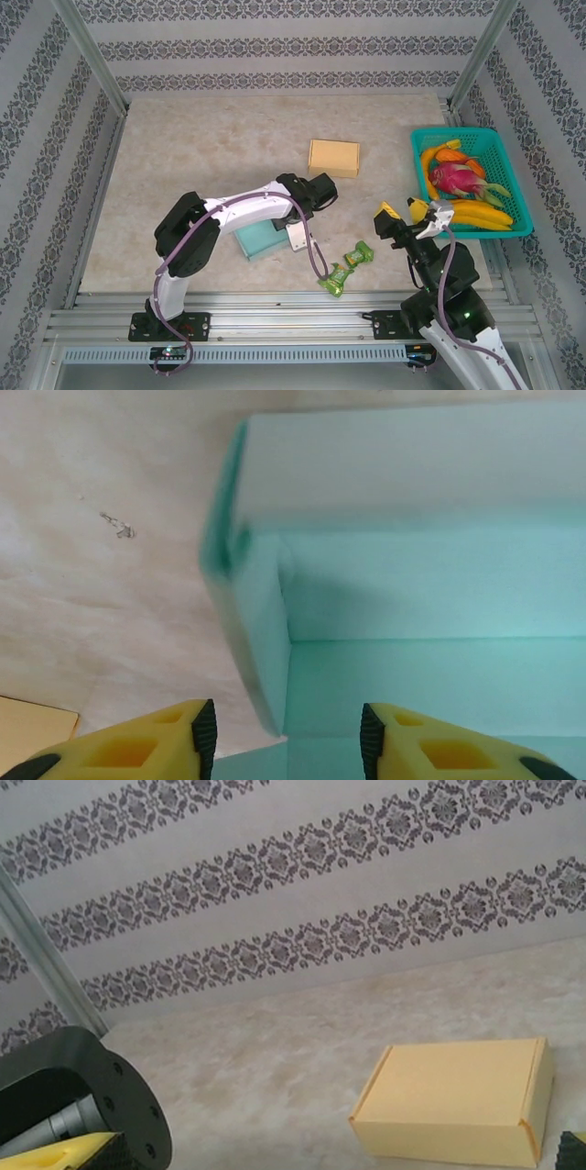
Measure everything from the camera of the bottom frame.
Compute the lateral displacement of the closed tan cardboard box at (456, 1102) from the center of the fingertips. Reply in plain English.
The left/right gap between the gripper fingers and the closed tan cardboard box at (456, 1102) measures 9.1 centimetres to the right.
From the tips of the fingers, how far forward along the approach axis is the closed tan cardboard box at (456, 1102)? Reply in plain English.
The approach depth from the fingertips to the closed tan cardboard box at (456, 1102) is about 25.9 centimetres.
